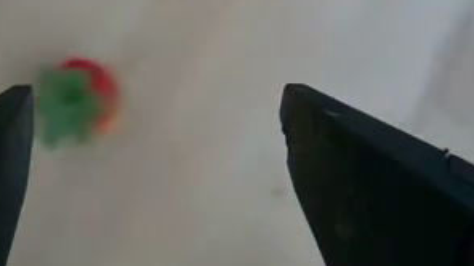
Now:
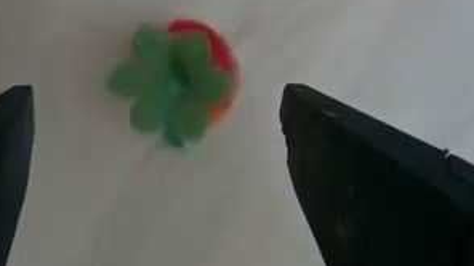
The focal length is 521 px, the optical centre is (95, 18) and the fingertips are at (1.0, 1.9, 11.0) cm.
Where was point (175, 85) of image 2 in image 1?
[68, 107]
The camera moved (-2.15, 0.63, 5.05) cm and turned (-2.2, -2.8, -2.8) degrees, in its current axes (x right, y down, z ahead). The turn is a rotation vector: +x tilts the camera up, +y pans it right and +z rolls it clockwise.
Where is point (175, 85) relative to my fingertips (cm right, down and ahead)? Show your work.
Match in image 1: (68, 107)
Lens distortion: small
Corrected for the turn = (68, 107) rotated by (2.2, 2.8, 2.8) degrees = (90, 86)
Disparity in x = 90 - 175 = -85 px
Pixels from centre = 90 - 95 = -5 px
Depth = (focal length * move right - pixels from centre * move ahead) / disparity = (521 * (-2.15) - (-5) * 5.05) / (-85) = (-1120.15 - (-25.25)) / (-85) = -1094.9 / (-85) = 12.9 cm
Right of the camera = (x - centre x) * depth / focal length = (175 - 95) * 12.9 / 521 = 2.0 cm
Down from the camera = (y - centre y) * depth / focal length = (85 - 18) * 12.9 / 521 = 1.7 cm
Offset = (right, down, depth) - fingertips = (2.0, 1.7, 12.9) - (1.0, 1.9, 11.0) = (1.0, -0.2, 1.9) cm
Between the fingers? no
